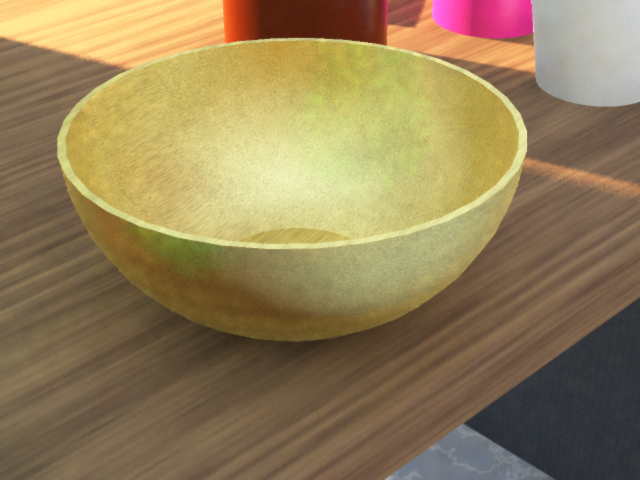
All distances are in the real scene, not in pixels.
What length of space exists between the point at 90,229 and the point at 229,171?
0.373 ft

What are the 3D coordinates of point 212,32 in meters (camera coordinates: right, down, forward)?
(-0.064, -0.124, 0.708)

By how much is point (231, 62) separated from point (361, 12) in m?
0.12

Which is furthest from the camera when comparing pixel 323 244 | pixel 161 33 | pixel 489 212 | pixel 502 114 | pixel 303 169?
pixel 161 33

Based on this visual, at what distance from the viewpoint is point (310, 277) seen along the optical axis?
0.38 metres

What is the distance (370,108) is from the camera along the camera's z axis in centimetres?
51.7

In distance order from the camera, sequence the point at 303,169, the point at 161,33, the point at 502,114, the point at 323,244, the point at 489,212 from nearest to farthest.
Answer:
the point at 323,244 < the point at 489,212 < the point at 502,114 < the point at 303,169 < the point at 161,33

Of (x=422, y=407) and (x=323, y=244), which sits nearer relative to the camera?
(x=323, y=244)

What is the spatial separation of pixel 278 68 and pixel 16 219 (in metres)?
0.13

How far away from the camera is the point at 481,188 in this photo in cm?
46.8

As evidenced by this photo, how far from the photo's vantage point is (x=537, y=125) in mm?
599

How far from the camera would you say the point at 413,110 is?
1.662 ft

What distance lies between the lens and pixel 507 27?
2.280 feet

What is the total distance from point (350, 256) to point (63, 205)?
0.665ft

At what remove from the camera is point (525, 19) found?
27.41 inches

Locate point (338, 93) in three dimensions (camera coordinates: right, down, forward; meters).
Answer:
(0.008, -0.064, 0.520)

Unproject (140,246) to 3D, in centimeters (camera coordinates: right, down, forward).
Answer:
(-5.9, 0.2, 38.8)

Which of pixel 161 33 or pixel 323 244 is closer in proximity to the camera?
pixel 323 244

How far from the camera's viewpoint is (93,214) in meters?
0.40

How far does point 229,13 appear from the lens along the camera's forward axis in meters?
0.63

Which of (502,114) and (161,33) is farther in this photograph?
(161,33)

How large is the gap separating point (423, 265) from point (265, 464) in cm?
8.3

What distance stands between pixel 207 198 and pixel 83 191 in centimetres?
11.1
